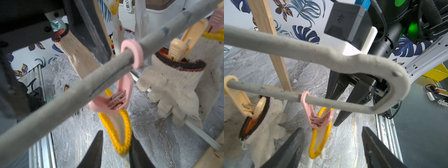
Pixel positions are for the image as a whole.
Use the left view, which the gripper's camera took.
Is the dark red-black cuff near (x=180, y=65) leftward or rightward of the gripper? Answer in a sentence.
To center on the dark red-black cuff near (x=180, y=65), the arm must translate right.
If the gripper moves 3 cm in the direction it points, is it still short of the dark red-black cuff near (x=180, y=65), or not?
Yep
